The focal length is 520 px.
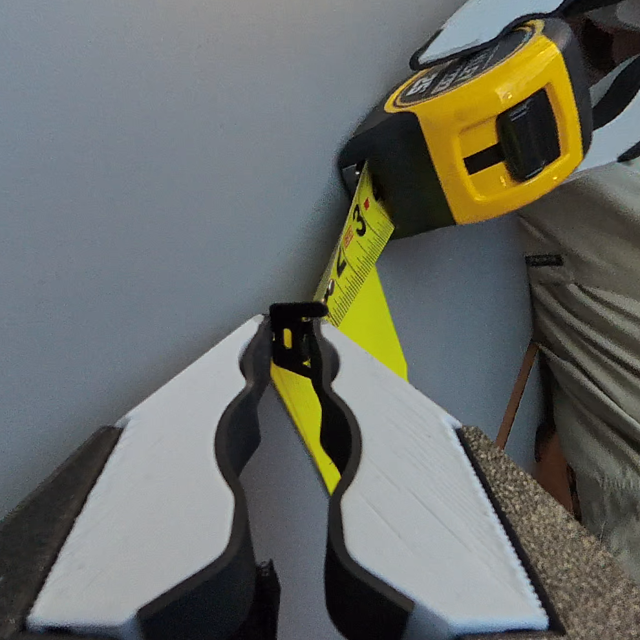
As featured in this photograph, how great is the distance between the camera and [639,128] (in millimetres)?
239

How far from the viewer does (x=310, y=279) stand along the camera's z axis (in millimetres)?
201

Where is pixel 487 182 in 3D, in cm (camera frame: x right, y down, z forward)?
(5.8, -4.6, 19.4)

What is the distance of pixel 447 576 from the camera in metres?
0.07

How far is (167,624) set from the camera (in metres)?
0.06

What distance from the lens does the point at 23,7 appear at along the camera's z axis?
11.8 cm

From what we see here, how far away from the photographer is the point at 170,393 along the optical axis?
10.0 centimetres

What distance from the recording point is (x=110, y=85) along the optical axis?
135 mm

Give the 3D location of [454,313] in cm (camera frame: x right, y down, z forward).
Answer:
(8.0, -0.1, 31.9)

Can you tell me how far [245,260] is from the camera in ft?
0.57

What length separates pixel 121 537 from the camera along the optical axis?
0.07 metres
